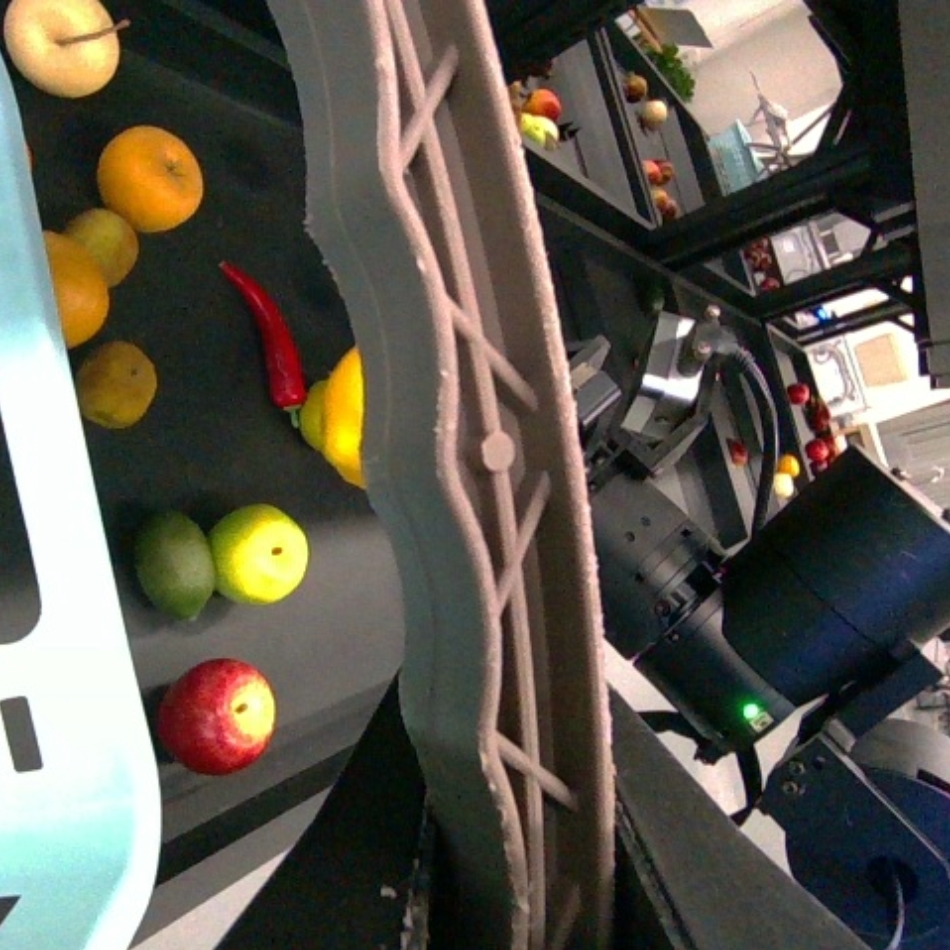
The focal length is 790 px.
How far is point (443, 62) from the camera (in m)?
0.068
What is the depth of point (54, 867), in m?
0.225
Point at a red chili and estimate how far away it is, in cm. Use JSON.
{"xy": [288, 391], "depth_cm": 71.0}
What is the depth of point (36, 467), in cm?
24.0
